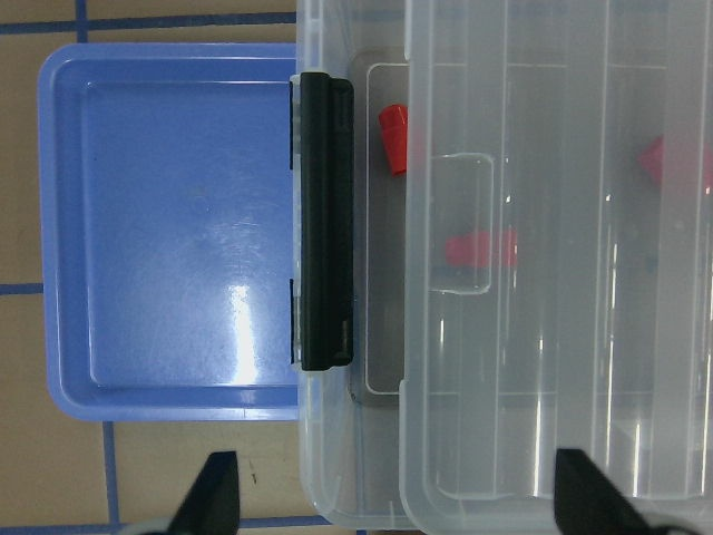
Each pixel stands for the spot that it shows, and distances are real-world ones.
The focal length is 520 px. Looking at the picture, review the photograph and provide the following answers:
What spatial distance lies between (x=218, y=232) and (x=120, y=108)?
142 millimetres

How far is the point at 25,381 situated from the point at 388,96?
0.433 meters

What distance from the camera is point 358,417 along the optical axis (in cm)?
48.4

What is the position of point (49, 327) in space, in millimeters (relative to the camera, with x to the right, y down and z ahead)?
(-276, 54, 455)

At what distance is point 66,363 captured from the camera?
0.464m

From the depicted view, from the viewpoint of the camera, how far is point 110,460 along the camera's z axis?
49.1 centimetres

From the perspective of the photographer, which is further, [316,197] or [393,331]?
[393,331]

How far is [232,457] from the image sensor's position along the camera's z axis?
0.453 feet

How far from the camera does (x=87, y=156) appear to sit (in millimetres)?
471

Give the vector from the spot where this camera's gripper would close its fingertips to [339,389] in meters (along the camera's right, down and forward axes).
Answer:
(-0.027, 0.025, 0.190)

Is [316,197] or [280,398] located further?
[280,398]

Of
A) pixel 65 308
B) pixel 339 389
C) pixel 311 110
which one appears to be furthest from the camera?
pixel 65 308

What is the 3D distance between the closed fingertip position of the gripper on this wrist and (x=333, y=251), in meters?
0.170

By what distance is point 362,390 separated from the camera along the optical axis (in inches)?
19.19

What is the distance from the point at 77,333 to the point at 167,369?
8.7 centimetres

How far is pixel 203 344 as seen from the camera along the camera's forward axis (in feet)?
1.590

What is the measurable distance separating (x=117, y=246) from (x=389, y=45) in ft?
1.021

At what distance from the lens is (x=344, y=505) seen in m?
0.321

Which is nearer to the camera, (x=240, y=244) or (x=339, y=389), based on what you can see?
(x=339, y=389)

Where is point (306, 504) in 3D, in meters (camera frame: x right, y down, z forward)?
(-0.052, 0.229, 0.496)

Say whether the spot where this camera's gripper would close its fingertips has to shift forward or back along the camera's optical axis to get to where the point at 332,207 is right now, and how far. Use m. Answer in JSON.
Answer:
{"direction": "forward", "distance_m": 0.152}

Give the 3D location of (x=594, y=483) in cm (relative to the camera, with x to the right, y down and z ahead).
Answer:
(5.6, 5.2, 12.4)

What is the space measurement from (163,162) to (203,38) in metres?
0.118

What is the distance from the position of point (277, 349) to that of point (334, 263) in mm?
201

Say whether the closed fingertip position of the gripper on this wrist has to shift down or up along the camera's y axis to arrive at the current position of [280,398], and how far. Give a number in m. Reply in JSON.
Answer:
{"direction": "down", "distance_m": 0.065}

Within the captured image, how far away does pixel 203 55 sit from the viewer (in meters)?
0.440

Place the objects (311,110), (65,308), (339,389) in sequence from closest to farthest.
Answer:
(311,110) < (339,389) < (65,308)
